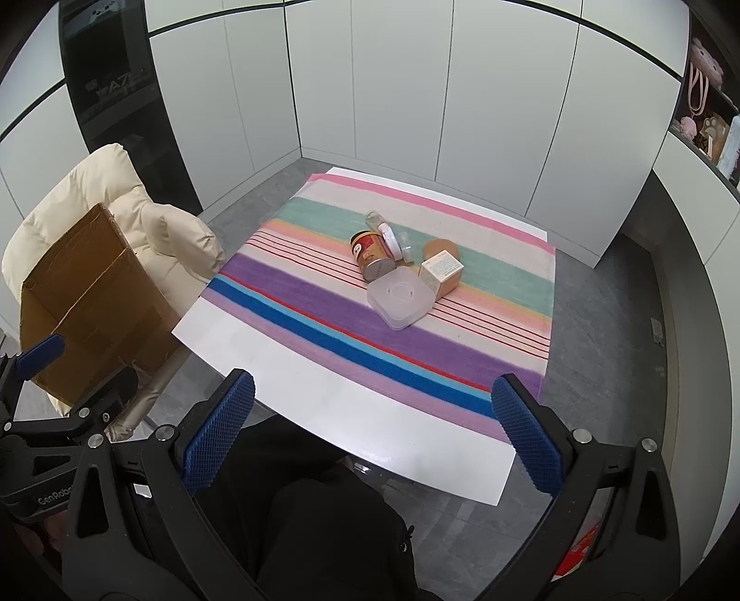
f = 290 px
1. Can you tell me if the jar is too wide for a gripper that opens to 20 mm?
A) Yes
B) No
A) Yes
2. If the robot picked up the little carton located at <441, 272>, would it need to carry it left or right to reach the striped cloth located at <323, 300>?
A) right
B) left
B) left
